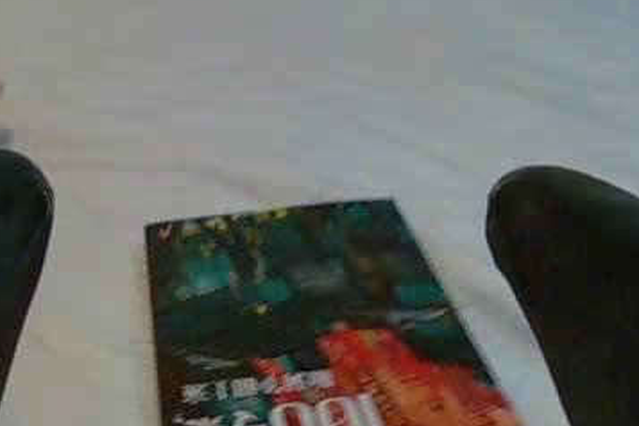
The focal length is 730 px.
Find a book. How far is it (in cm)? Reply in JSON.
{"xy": [330, 389], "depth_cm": 30.3}
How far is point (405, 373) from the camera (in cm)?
31.1
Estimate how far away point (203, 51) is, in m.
0.63
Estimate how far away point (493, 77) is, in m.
0.58
